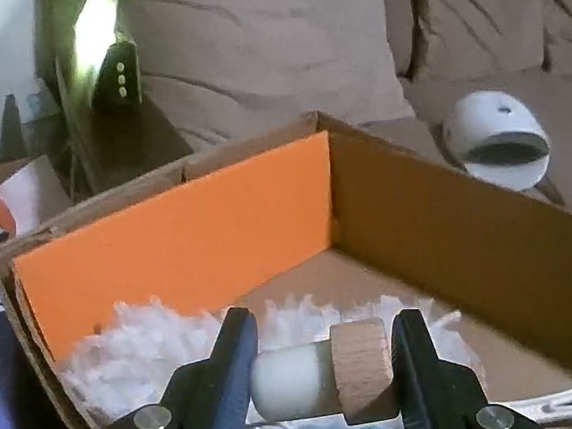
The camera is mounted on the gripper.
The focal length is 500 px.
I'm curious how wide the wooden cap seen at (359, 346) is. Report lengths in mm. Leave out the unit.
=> 12
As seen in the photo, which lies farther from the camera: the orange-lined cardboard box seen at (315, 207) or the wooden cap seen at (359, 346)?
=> orange-lined cardboard box
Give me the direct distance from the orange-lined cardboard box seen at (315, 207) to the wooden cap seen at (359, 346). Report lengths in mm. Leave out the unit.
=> 267
